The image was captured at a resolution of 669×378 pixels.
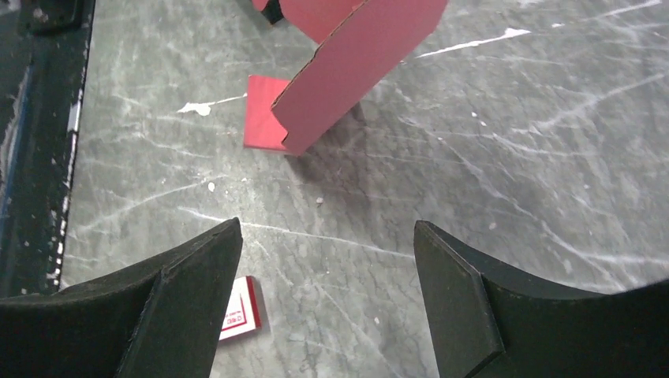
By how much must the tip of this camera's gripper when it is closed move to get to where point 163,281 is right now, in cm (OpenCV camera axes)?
(-3.8, 0.5, -6.5)

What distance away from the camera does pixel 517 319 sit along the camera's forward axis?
2.42 inches

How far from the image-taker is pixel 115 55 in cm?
35.8

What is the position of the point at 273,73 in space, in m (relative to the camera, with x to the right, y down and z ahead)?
(-0.063, -0.107, 0.321)

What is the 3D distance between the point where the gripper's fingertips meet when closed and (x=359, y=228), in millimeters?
115

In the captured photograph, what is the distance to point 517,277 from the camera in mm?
81

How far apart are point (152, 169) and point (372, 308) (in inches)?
8.87

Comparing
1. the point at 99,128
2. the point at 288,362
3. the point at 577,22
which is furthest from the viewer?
the point at 99,128

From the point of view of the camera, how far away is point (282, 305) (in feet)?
0.821

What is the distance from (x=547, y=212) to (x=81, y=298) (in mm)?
271

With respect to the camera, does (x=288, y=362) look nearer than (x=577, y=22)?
Yes

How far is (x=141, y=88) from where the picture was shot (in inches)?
13.32

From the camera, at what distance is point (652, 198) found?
0.791ft

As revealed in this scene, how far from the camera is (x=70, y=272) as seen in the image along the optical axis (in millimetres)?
282

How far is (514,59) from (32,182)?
45.1cm

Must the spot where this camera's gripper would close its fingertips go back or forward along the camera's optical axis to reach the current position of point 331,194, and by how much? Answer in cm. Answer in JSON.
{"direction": "forward", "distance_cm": 12.5}

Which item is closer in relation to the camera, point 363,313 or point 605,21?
point 363,313

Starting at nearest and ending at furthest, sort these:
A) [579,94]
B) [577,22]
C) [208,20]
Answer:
1. [579,94]
2. [577,22]
3. [208,20]

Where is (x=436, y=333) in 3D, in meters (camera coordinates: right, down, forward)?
(0.032, 0.048, 0.113)

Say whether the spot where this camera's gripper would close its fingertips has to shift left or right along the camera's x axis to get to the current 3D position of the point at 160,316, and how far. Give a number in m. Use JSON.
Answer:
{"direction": "left", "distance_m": 0.038}

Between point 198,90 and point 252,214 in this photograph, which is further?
point 198,90

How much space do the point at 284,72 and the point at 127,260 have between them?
21.2 centimetres

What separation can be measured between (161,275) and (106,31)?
0.404 m

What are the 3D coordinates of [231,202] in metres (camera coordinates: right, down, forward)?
(-0.090, 0.013, 0.283)

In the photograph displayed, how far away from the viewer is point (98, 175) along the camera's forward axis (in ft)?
1.019

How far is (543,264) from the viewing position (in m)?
0.236

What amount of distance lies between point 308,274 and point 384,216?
0.072m
